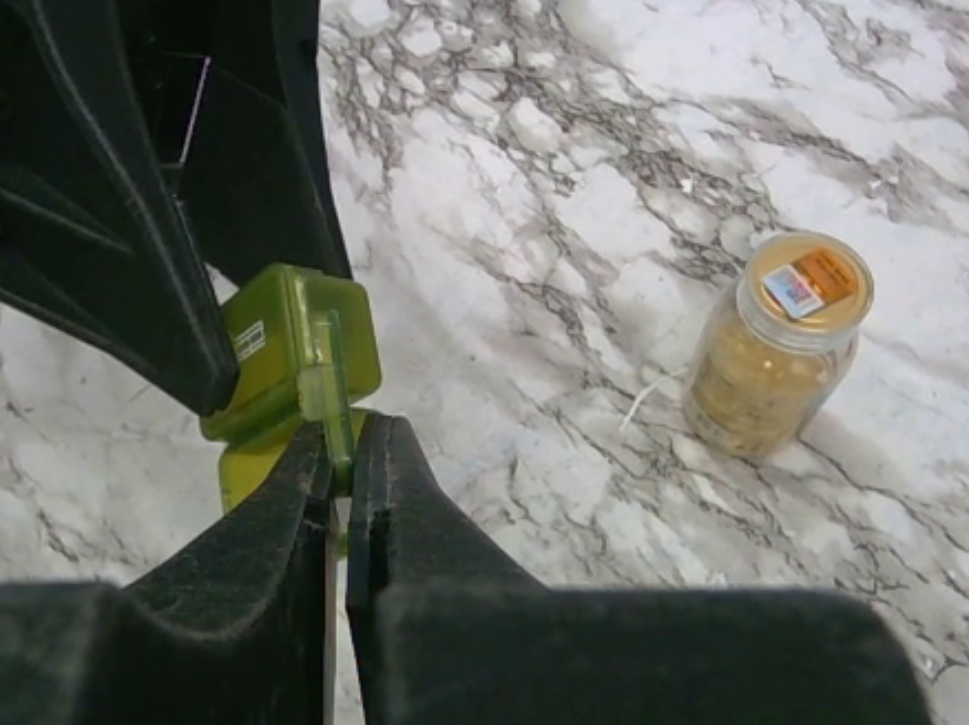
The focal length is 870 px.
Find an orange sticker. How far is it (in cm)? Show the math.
Location: (826, 272)
Opposite edges: (811, 253), (848, 297)
Apparent span = sqrt((848 - 811)^2 + (297 - 253)^2) = 57 px
Actual span ≈ 1.8 cm
Depth = focal length * actual span / apparent span = 870 * 1.8 / 57 = 27.5 cm
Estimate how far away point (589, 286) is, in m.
0.40
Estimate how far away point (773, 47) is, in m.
0.46
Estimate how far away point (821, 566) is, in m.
0.32
